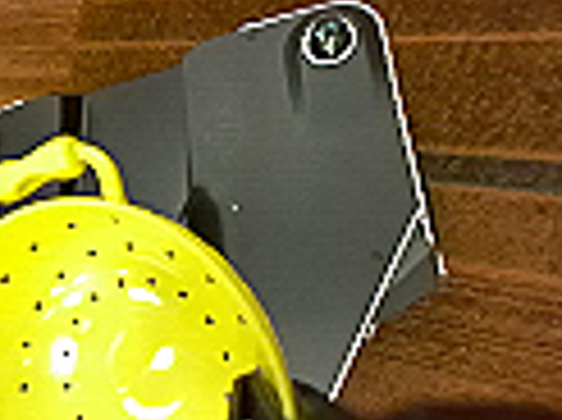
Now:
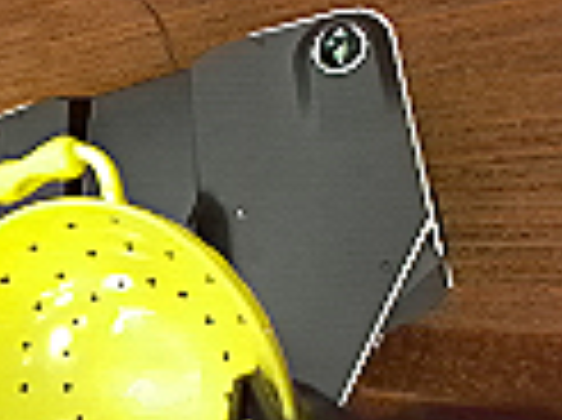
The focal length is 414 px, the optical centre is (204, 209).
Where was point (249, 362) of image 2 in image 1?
moved
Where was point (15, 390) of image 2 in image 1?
moved
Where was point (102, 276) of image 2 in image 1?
moved
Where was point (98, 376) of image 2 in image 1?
moved
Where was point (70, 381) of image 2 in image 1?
moved
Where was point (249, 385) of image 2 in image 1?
on the gripper
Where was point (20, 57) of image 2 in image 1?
out of view
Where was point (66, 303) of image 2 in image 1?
moved
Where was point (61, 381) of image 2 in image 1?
moved
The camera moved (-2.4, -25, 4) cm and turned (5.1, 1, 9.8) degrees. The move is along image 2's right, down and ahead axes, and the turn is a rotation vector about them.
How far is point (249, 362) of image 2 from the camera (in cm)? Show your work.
In image 1: it moved, so can't triangulate
Depth by eye ≈ 13.0 cm
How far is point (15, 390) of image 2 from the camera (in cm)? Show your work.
In image 1: it moved, so can't triangulate
Depth by eye ≈ 13.9 cm
